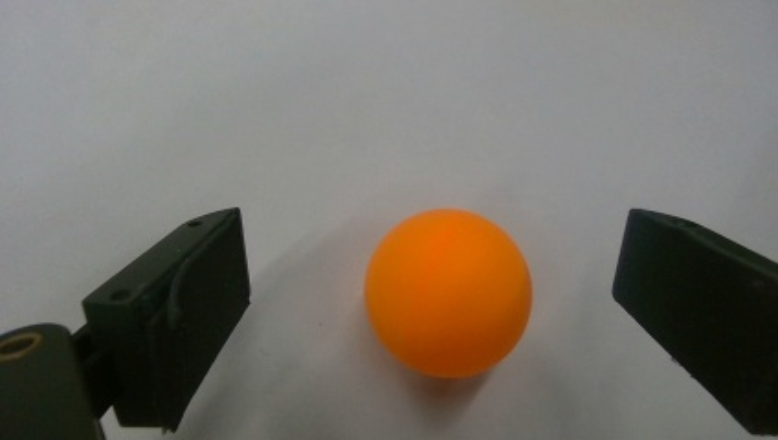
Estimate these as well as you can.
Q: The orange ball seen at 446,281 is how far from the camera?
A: 8.7 cm
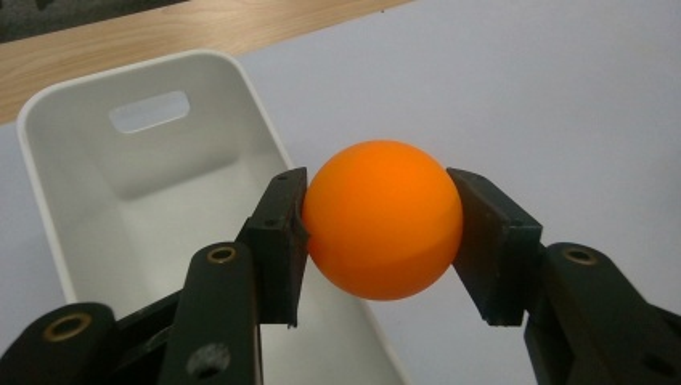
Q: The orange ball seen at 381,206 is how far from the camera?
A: 8.4 cm
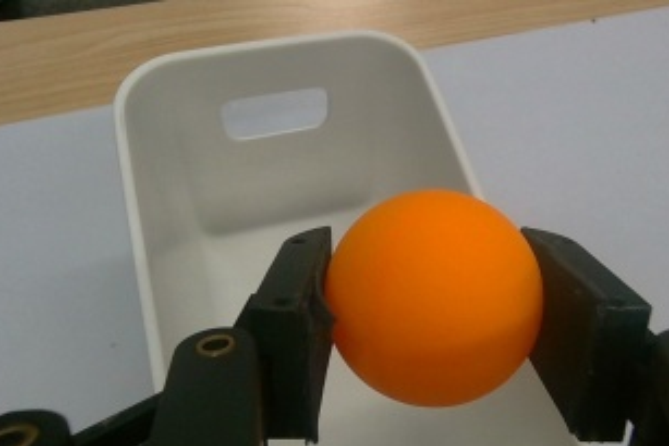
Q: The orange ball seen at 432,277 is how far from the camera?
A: 8.5 cm
